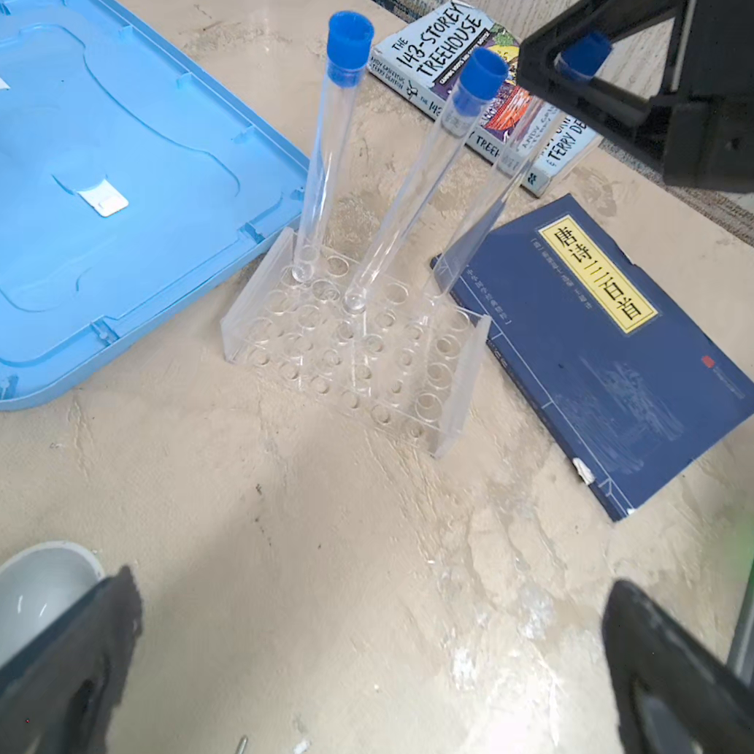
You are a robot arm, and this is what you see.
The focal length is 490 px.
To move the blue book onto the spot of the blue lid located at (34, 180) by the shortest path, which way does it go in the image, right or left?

left

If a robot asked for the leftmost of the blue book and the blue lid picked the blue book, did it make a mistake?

yes

